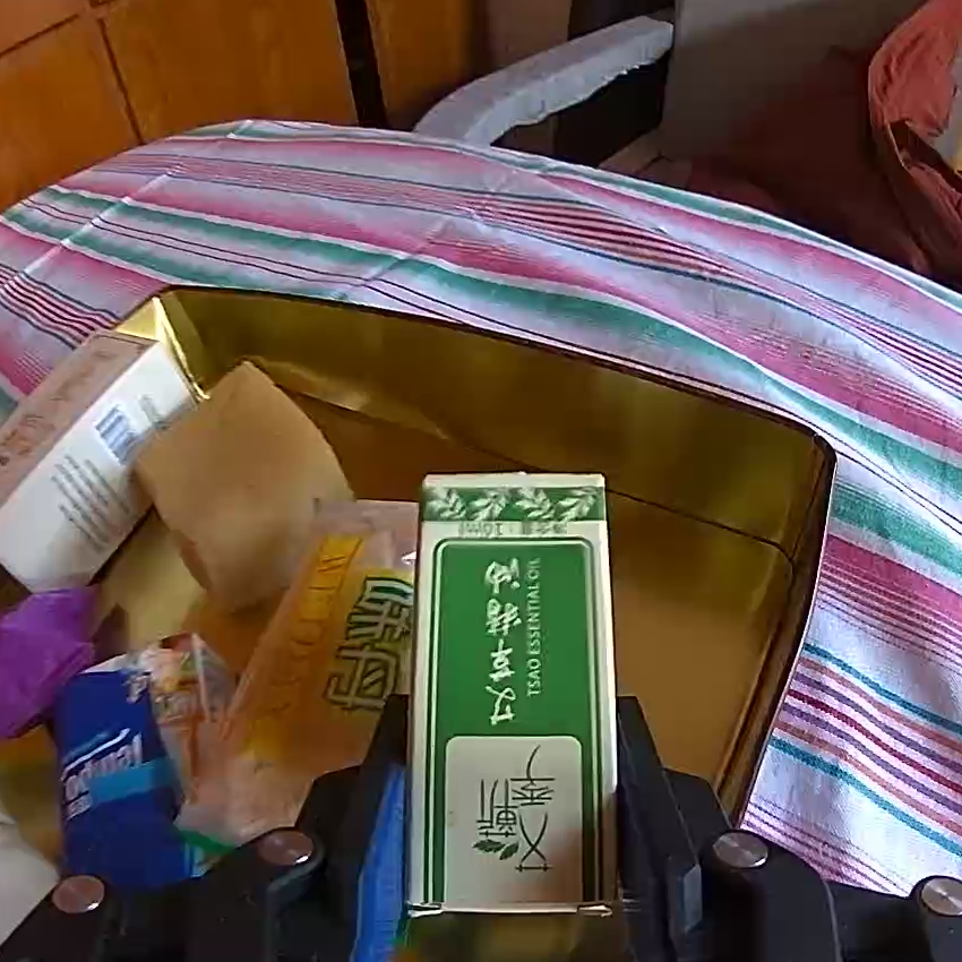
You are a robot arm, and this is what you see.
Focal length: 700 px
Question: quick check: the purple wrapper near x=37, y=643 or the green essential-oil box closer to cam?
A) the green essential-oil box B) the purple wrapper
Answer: A

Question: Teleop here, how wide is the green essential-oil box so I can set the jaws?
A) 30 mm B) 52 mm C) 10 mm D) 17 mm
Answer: A

